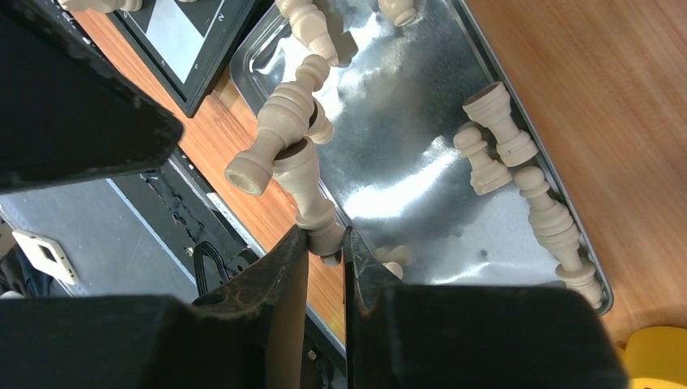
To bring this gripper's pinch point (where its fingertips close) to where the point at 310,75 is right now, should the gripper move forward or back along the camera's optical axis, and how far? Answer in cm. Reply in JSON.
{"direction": "back", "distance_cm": 2.0}

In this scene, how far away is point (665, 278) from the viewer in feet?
0.461

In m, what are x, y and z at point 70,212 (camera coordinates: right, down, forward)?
(-0.350, 0.026, 0.448)

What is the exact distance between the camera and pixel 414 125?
165mm

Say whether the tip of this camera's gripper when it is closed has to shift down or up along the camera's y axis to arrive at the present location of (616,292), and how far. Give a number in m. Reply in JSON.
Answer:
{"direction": "down", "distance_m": 0.027}

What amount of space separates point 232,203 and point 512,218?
193 millimetres

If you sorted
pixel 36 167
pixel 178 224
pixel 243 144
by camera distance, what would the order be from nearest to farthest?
pixel 36 167 < pixel 243 144 < pixel 178 224

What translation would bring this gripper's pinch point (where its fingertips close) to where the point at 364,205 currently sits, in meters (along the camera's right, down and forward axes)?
(0.020, -0.011, 0.053)

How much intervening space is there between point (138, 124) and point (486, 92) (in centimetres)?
11.8

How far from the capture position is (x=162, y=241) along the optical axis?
0.347 meters

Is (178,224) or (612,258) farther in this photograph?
(178,224)

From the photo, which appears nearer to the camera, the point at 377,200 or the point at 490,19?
the point at 490,19

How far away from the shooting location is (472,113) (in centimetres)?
13.6

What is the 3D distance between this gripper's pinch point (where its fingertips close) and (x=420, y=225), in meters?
0.064

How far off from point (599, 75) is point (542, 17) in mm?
29

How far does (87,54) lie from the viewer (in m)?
0.065

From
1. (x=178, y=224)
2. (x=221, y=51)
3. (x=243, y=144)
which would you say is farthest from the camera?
(x=178, y=224)

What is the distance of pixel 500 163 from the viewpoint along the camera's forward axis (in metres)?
0.144

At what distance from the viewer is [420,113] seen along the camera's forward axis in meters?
0.161

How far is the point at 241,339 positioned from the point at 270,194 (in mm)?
194

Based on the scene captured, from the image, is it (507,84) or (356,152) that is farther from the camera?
(356,152)

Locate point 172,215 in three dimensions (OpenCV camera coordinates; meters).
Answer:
(-0.150, 0.021, 0.312)

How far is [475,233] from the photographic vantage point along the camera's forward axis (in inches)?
6.89

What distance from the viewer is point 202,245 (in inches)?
12.08

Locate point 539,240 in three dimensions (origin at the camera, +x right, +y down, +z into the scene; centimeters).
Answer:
(8.5, 2.0, 14.6)

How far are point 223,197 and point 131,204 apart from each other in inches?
5.61

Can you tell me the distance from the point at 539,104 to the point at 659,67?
36mm
